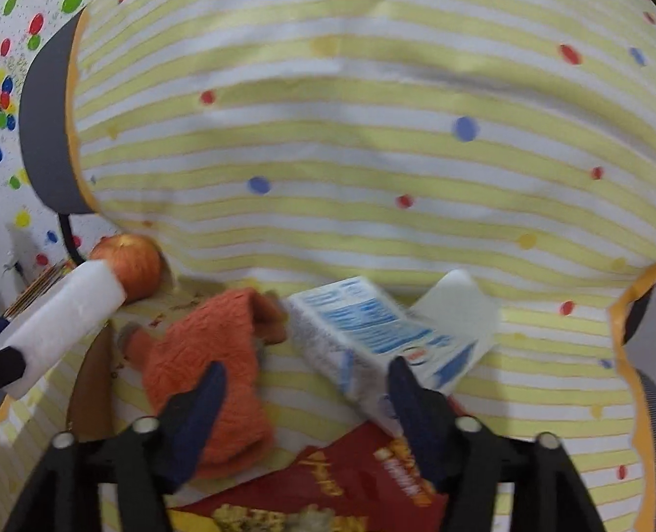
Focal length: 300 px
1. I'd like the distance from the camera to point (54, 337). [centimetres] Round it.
About 11cm
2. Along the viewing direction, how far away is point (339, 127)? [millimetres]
About 162mm
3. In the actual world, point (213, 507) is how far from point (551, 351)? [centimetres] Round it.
About 26cm
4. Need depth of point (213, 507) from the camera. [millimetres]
About 109mm
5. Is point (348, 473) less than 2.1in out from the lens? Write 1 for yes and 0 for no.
0
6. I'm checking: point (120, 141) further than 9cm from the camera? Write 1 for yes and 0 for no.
1
